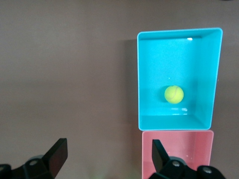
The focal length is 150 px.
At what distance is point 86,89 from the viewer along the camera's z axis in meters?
0.573

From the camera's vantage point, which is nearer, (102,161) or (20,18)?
(20,18)

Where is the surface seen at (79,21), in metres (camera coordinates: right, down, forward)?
(-0.145, -0.246, 0.513)

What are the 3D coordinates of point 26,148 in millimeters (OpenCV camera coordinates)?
(-432, 267, 656)

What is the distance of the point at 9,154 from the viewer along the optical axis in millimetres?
670

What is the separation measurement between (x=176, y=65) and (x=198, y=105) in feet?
0.569

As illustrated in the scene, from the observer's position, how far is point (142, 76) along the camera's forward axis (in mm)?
551

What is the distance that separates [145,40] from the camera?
1.696ft

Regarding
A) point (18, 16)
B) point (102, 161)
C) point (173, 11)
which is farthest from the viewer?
point (102, 161)

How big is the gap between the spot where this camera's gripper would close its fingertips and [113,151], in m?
0.517

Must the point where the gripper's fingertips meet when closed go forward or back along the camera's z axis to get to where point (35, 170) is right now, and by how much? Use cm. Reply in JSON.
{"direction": "back", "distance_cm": 6.6}

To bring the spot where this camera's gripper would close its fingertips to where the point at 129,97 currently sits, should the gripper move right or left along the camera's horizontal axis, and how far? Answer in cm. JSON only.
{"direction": "right", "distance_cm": 4.8}

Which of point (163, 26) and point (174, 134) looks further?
point (174, 134)

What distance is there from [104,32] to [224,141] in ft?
2.121

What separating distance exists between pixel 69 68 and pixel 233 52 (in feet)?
1.964

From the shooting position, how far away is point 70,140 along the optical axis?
0.634m

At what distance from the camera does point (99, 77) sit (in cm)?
55.9

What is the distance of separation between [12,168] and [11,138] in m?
0.172

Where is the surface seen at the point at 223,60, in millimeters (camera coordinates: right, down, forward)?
(372, -107, 514)

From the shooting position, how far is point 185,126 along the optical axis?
0.503m

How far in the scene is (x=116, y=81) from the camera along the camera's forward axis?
0.559m

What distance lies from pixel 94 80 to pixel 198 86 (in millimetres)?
393

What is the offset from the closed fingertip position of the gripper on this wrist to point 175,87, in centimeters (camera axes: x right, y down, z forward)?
(20.7, -7.0, 35.0)

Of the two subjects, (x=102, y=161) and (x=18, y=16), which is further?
(x=102, y=161)

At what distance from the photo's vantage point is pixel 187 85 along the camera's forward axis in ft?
1.799

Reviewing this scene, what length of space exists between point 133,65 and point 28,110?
0.476 meters

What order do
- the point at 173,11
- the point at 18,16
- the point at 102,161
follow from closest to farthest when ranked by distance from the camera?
the point at 173,11, the point at 18,16, the point at 102,161
